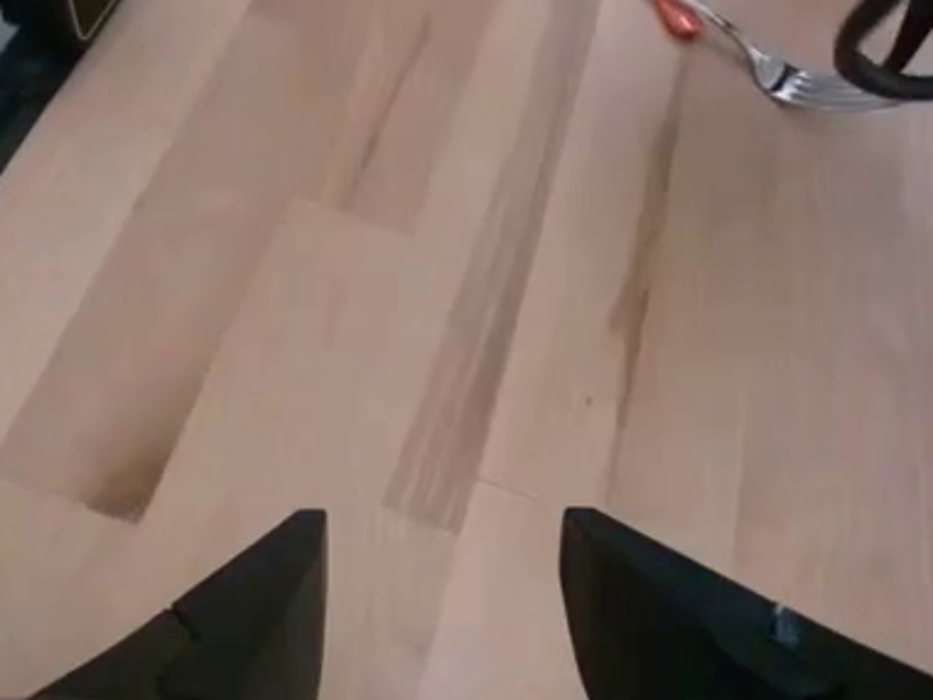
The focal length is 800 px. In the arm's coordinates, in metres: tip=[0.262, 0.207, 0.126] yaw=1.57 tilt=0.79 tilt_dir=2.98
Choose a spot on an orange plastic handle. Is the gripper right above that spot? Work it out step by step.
Orange plastic handle: pixel (681, 20)
Going straight down, the gripper lands at: (332, 654)
Gap right in the picture: about 0.159 m
Gap up in the picture: about 0.289 m
Picture right, in the arm's axes = (cos(yaw), sin(yaw)) = (cos(1.57), sin(1.57)) = (0.001, 1.000)
Picture up, in the arm's axes = (-sin(yaw), cos(yaw)) = (-1.000, 0.001)
Move = gap right * picture right + gap up * picture up = 0.159 * (0.001, 1.000) + 0.289 * (-1.000, 0.001) = (-0.289, 0.159) m
New position = tip + move = (0.262, 0.207) + (-0.289, 0.159) = (-0.027, 0.366) m
Length of the move = sqrt((-0.289)^2 + 0.159^2) = 0.330 m
Lined up (within 0.02 m)? 0.330 >= 0.02, so no
